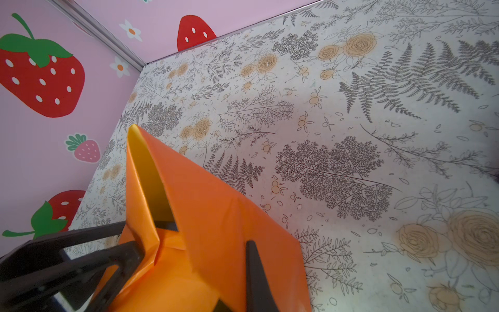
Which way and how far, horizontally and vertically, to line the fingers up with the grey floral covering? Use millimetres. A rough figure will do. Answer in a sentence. For the TCP to aim directly at the grey floral covering, the required in-plane correction is 121 millimeters to the right and 30 millimeters up.
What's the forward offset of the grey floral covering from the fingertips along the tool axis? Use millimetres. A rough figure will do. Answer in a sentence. Only counting the approach direction, the grey floral covering is forward of the fingertip plane by 176 millimeters.
